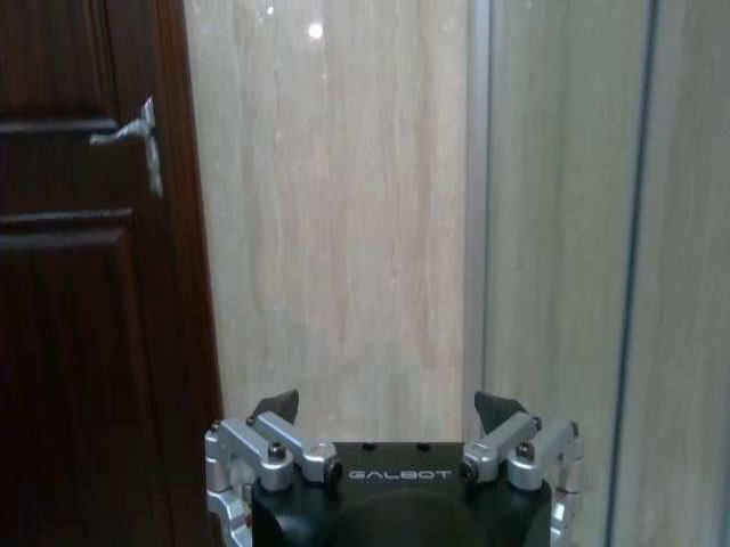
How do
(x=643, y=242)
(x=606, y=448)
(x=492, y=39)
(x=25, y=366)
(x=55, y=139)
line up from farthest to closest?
(x=25, y=366)
(x=55, y=139)
(x=492, y=39)
(x=606, y=448)
(x=643, y=242)

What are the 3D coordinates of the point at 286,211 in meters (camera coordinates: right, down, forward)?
(-0.154, -0.096, 0.690)

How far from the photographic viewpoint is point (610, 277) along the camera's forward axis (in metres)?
0.372

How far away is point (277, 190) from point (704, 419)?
626mm

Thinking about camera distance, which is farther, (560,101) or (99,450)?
(99,450)

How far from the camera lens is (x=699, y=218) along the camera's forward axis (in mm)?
297

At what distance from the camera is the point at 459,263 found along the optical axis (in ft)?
2.401

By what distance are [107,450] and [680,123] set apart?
3.593ft

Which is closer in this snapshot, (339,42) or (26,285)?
(339,42)

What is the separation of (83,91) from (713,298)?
3.248 ft

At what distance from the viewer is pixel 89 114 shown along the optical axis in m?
0.729

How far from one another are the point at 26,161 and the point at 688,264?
106.4 cm

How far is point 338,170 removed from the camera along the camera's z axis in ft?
2.250

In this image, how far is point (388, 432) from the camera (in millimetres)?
778

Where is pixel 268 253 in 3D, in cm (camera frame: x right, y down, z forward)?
(-19.1, -3.7, 70.0)

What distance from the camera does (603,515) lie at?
15.23 inches

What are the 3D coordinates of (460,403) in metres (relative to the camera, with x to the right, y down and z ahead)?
(0.193, 0.198, 0.777)

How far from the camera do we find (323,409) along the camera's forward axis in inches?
29.68

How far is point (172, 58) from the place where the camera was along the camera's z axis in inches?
24.55

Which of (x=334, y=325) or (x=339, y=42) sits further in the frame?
(x=334, y=325)

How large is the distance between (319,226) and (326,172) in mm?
76

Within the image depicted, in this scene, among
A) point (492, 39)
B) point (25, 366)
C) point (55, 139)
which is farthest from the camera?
point (25, 366)

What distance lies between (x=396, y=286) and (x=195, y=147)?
415mm
